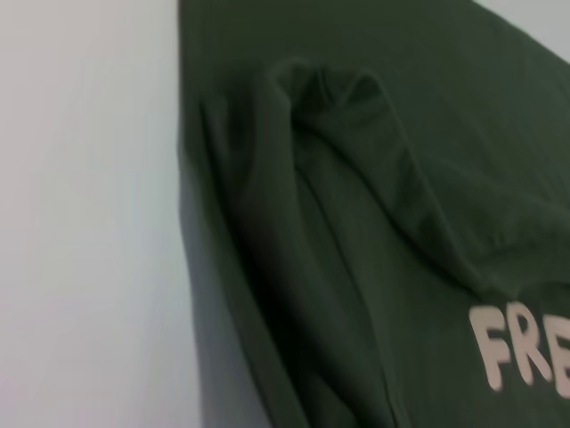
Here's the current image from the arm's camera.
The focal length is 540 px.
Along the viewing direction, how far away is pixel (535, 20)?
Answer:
22.6 in
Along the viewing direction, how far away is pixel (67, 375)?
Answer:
7.3 in
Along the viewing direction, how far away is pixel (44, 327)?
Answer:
7.4 in
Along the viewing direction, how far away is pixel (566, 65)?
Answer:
22.1 in
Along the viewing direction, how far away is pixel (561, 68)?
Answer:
21.7 in
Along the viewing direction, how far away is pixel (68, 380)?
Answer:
7.3 in
